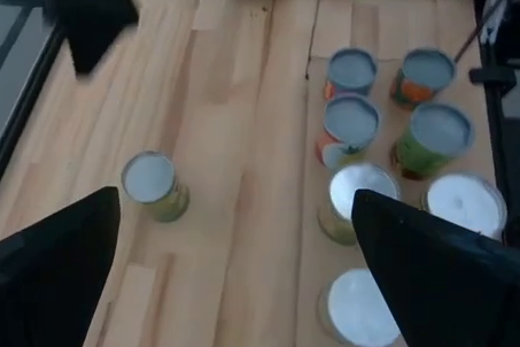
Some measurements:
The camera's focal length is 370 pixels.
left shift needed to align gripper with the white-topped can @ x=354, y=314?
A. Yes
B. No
B
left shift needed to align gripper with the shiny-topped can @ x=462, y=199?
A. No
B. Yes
A
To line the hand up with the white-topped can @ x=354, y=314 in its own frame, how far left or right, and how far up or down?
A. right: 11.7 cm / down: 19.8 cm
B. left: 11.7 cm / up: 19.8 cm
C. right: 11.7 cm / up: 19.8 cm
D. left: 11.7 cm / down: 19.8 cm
A
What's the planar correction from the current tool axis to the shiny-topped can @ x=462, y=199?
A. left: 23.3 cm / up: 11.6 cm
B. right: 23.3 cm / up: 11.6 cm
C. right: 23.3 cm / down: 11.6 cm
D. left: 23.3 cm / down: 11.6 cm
C
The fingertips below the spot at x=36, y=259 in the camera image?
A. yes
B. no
B
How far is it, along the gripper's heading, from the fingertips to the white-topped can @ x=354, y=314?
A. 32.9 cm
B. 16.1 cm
B
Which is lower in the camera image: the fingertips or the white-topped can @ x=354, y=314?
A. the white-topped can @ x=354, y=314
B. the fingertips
A
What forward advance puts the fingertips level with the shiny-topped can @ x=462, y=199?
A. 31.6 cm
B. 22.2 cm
B
